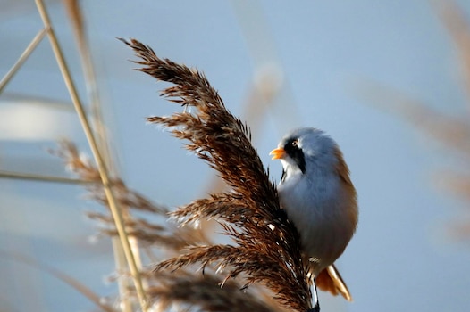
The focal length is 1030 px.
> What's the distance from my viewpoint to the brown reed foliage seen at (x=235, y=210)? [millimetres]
I'd say 434 millimetres.
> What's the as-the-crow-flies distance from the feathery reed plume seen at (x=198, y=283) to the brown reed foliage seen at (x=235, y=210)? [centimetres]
It comes to 6.9 centimetres.
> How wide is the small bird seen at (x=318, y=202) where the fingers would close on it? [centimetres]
I'd estimate 3.7 centimetres.
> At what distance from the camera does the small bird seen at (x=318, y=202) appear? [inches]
The depth is 20.3 inches.
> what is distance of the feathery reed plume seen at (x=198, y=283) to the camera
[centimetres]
It's roughly 48.9 centimetres from the lens.
